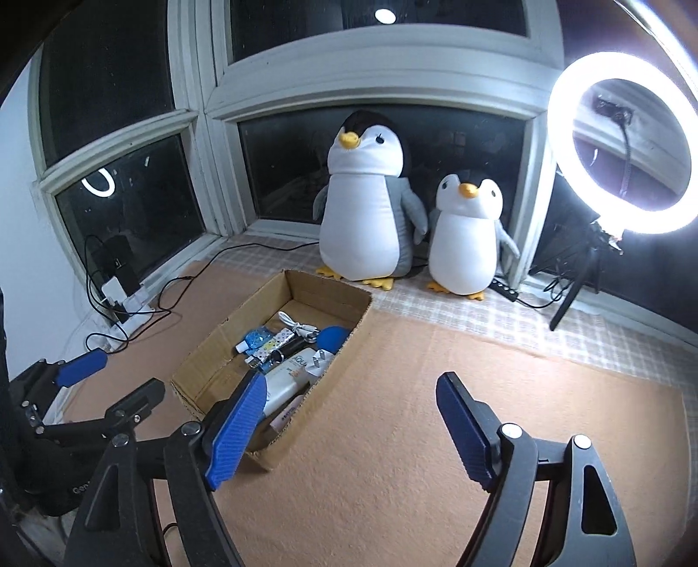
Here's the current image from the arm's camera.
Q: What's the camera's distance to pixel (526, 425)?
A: Maybe 261 millimeters.
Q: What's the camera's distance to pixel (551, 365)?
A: Maybe 318 millimeters.
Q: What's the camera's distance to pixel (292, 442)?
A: Maybe 275 millimeters.
